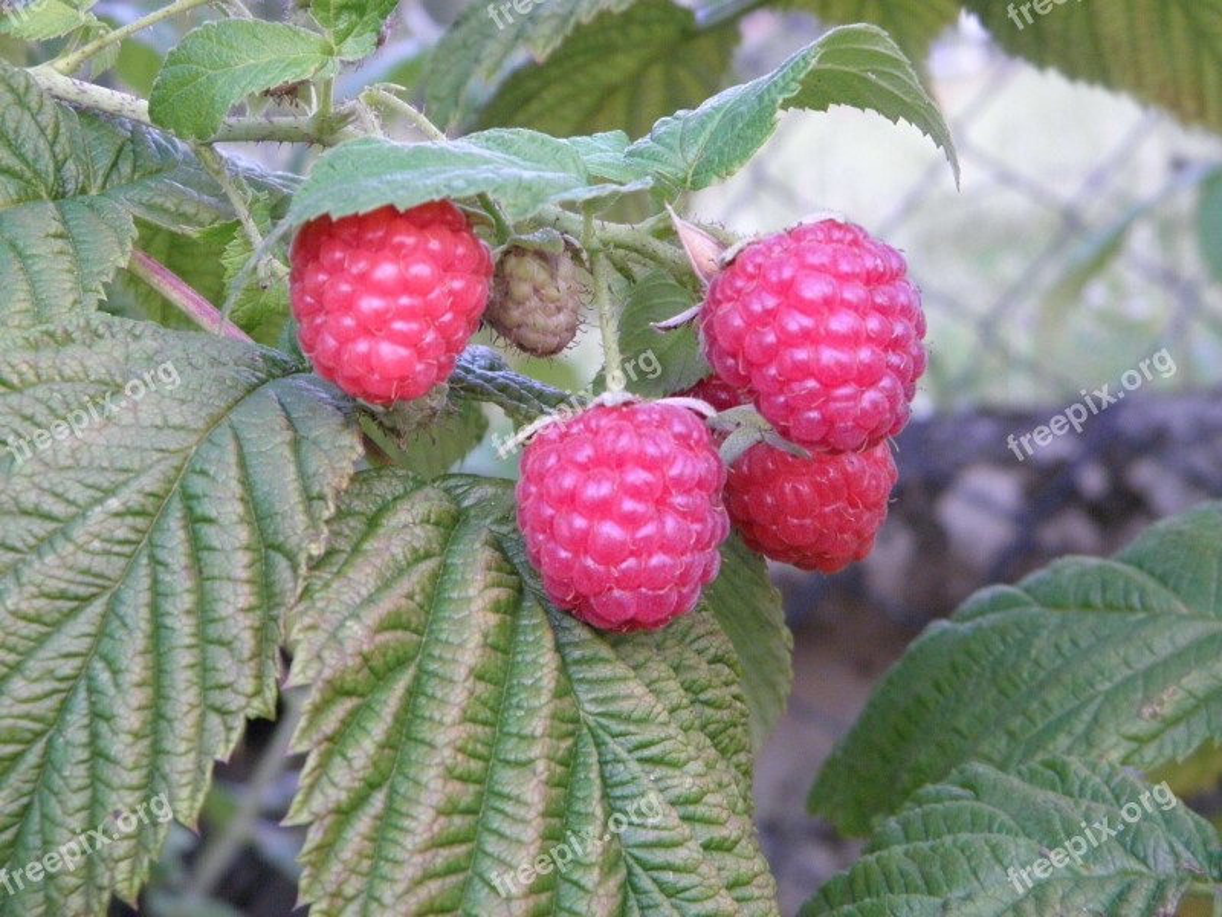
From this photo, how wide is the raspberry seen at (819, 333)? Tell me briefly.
Best guess: 2.1 cm.
